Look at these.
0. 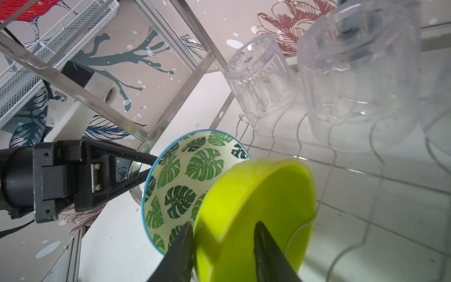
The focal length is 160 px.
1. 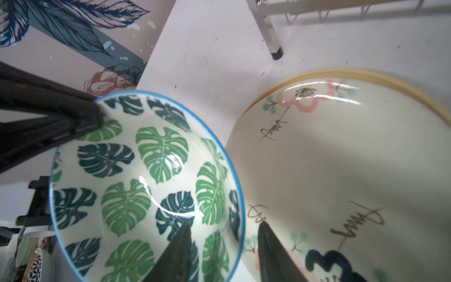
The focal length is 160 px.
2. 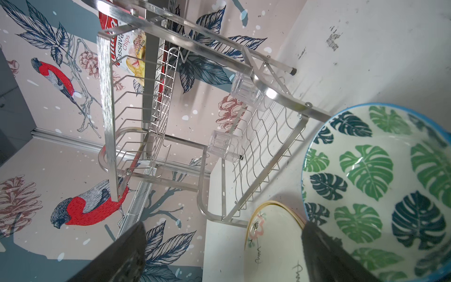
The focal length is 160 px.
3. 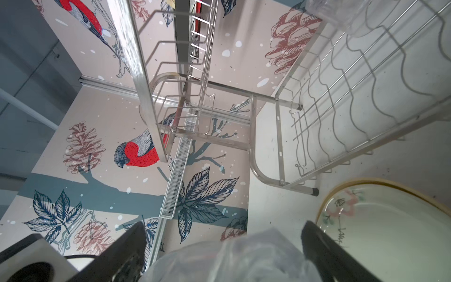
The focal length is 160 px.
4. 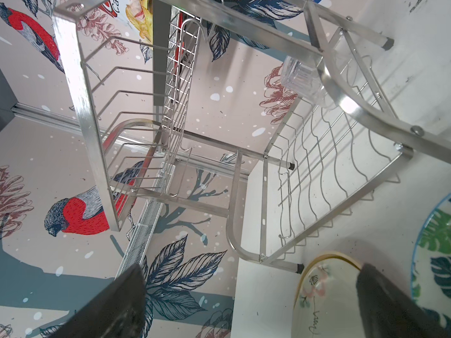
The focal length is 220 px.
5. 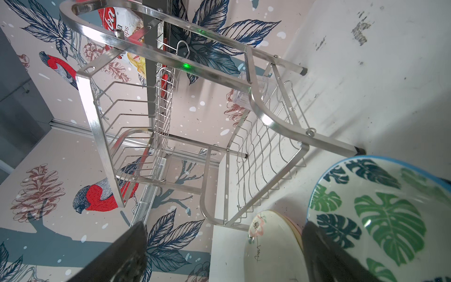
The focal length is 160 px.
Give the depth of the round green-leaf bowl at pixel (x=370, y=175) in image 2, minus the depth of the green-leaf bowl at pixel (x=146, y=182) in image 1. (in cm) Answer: 2.3
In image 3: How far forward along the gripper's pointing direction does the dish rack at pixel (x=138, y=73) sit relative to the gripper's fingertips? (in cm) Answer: 8.0
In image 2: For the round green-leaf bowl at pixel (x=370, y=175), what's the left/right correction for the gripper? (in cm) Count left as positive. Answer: -14.4
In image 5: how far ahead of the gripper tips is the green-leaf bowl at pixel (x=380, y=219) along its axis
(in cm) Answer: 2.7
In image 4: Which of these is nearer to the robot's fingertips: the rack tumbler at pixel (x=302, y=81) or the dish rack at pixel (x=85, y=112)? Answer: dish rack
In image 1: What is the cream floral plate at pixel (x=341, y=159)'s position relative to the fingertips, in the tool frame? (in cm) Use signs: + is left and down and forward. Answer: -11.0, -0.6, +6.1
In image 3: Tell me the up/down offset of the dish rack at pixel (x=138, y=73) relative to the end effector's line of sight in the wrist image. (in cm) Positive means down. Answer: -7.4
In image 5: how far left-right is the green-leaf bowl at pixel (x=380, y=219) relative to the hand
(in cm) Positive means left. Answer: -13.2
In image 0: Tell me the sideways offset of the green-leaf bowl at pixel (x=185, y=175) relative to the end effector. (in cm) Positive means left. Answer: +4.3
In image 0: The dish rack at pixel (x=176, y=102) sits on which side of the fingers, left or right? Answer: left
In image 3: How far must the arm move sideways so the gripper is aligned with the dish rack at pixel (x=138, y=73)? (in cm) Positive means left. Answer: +7.0
